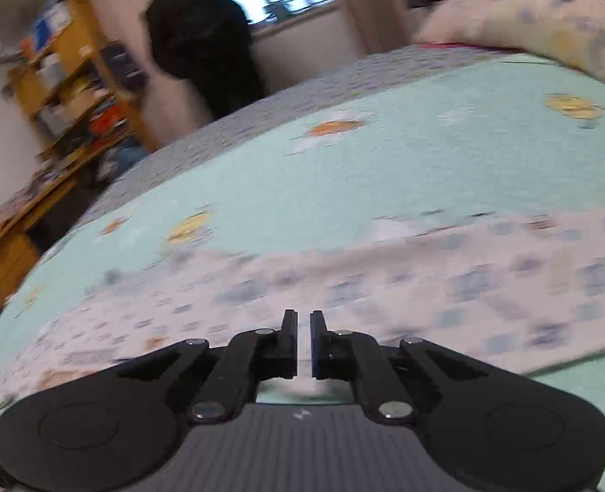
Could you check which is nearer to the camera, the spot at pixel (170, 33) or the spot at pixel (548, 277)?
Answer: the spot at pixel (548, 277)
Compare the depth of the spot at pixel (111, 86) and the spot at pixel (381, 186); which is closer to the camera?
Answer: the spot at pixel (381, 186)
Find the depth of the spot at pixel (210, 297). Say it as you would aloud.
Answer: twenty-seven centimetres
